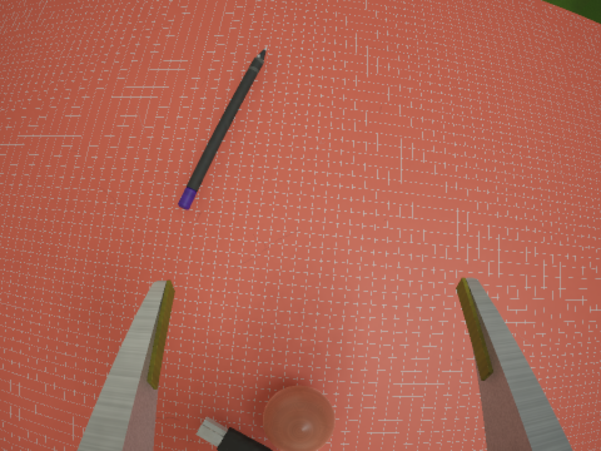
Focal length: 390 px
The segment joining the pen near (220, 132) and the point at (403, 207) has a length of 12.6 cm.
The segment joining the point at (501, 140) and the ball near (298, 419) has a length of 23.1 cm.
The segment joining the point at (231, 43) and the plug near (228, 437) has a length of 26.6 cm.
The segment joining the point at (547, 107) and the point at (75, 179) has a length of 36.6 cm.
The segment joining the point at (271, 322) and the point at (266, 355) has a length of 2.0 cm.
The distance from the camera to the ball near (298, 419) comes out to 18.0 cm.
